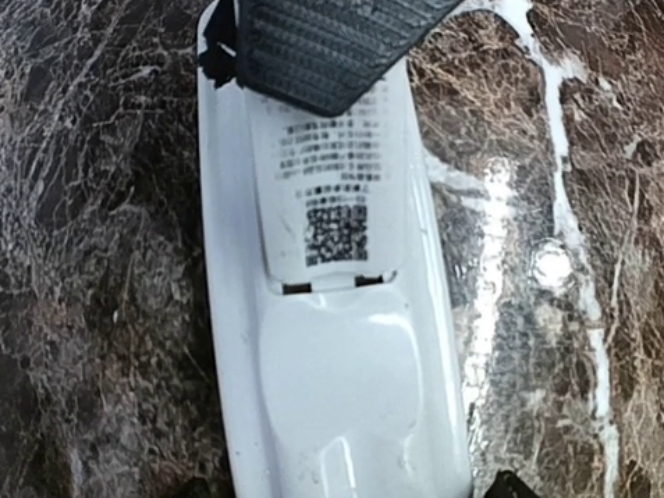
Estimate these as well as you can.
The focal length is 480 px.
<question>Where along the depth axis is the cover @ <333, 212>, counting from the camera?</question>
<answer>approximately 71 millimetres</answer>
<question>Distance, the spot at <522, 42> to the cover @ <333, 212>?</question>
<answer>approximately 100 millimetres</answer>
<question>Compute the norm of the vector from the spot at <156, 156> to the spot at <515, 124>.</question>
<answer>approximately 96 millimetres</answer>
